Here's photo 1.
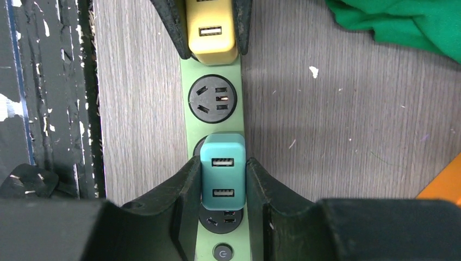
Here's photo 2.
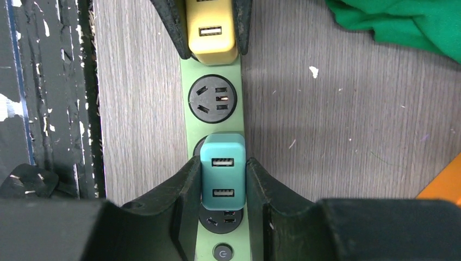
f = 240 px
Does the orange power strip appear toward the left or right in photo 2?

right

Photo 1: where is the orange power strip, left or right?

right

